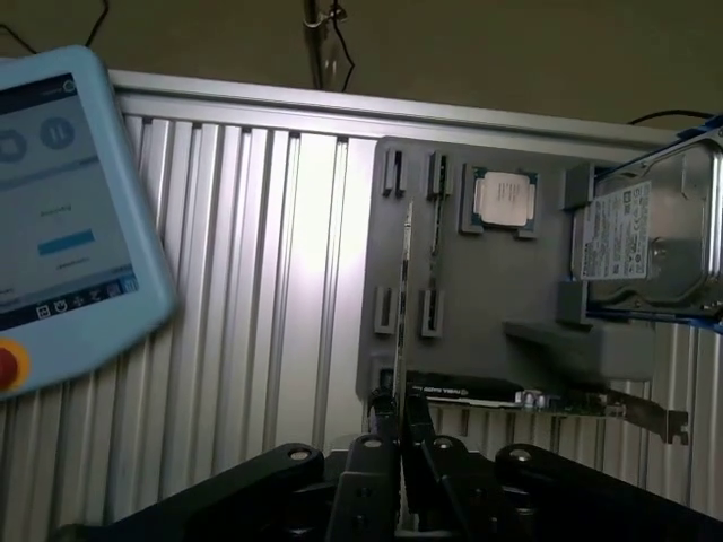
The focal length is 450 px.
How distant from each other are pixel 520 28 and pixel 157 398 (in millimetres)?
1376

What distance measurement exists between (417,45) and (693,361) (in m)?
1.135

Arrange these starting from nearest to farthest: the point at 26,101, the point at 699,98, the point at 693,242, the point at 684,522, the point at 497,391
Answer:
the point at 684,522, the point at 693,242, the point at 497,391, the point at 26,101, the point at 699,98

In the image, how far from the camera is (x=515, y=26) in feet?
4.169

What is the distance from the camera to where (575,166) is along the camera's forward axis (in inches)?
14.61

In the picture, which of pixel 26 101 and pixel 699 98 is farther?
pixel 699 98

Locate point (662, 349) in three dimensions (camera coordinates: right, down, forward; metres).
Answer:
(0.261, 0.064, 0.380)

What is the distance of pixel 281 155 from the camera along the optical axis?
1.193ft

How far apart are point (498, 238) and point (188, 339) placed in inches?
10.37

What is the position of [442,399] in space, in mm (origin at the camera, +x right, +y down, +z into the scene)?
(52, 79, 285)

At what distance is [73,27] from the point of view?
1.179 metres

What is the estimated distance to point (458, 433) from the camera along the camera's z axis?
36.7cm

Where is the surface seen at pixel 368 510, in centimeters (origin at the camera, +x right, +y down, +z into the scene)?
(0.1, 4.2, 7.9)

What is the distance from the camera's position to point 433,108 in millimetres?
372

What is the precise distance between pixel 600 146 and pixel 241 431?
1.275 feet

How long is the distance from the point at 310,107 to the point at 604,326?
0.899 ft

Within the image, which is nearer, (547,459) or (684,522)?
(684,522)

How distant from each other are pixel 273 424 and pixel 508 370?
19.4 cm

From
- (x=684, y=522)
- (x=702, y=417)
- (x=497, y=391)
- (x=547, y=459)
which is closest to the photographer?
(x=684, y=522)

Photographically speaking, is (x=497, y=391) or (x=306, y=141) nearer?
(x=497, y=391)

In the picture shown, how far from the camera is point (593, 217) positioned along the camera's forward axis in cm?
33.1

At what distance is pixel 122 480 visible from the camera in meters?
0.345

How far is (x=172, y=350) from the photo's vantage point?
1.160ft
